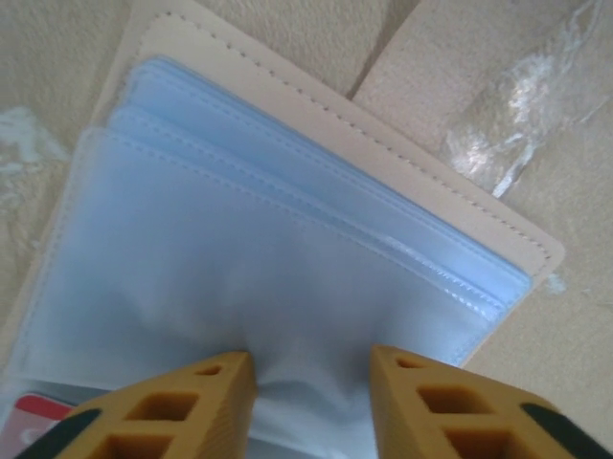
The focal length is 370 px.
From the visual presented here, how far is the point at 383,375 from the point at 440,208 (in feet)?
0.13

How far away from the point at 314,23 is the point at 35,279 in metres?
0.08

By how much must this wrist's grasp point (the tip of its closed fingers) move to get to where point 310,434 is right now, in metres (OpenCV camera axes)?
(0.001, 0.020, 0.003)

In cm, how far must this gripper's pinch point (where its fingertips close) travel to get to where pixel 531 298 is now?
6.2

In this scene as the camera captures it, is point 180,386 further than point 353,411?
No

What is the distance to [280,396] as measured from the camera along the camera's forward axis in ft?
0.30

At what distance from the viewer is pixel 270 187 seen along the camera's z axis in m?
0.08

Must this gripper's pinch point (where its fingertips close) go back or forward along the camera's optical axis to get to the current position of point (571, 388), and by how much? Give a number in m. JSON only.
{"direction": "forward", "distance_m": 0.018}

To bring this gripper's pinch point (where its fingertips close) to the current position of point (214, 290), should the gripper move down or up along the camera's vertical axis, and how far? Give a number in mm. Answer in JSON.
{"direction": "up", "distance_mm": 20}

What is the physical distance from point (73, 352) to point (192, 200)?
0.04m

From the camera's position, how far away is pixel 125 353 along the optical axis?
84mm

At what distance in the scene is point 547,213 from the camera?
91 mm

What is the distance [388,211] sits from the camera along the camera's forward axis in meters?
0.08

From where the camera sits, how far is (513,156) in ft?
0.28

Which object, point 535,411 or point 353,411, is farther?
point 353,411

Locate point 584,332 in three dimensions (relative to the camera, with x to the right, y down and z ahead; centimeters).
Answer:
(8.0, 3.0, 10.5)

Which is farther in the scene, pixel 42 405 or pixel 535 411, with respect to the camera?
pixel 42 405

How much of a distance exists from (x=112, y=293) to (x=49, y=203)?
0.02 metres

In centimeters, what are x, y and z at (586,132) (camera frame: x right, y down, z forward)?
(6.6, -2.2, 8.6)

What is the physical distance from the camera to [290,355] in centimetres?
8.8

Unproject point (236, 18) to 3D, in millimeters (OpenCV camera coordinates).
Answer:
(-13, -40, 71)

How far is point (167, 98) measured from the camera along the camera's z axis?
72 mm

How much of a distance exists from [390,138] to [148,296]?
6.2cm

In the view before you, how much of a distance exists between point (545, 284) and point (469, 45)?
6.4cm

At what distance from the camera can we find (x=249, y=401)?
0.09 meters
